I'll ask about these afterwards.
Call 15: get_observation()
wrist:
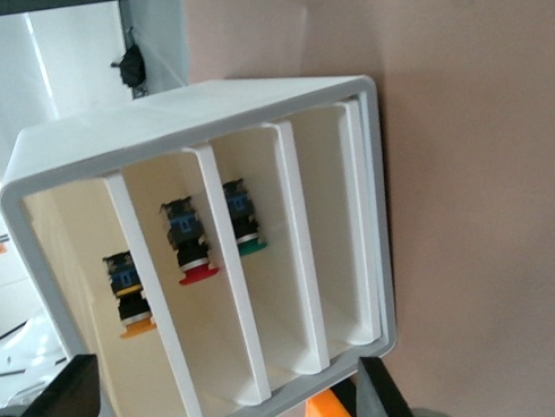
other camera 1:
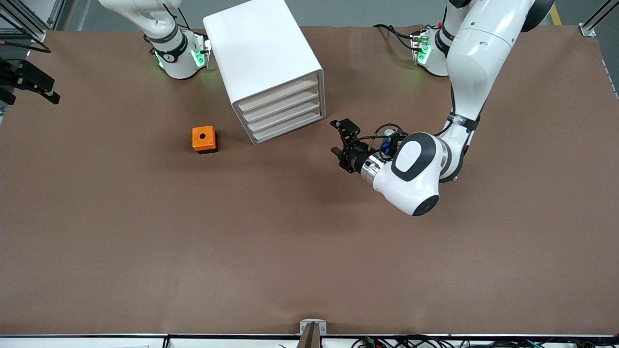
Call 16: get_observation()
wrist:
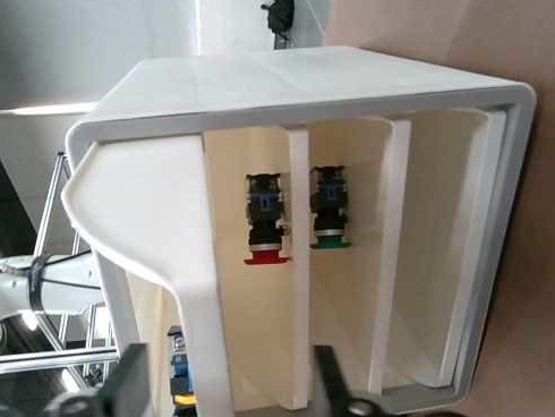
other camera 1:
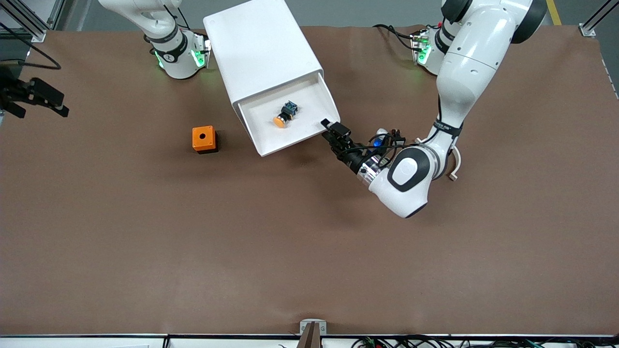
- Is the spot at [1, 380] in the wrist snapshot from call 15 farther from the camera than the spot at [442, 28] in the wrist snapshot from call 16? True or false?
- true
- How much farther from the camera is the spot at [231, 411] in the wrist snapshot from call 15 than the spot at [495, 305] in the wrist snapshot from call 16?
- 6 cm
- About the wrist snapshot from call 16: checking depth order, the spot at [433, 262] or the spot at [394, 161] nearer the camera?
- the spot at [394, 161]
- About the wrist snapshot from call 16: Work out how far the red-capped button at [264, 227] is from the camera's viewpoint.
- 38 cm
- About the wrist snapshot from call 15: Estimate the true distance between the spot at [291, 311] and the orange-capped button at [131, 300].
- 16 cm
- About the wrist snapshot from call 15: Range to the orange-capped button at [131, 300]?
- 39 cm
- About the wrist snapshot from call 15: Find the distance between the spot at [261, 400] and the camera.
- 41 cm
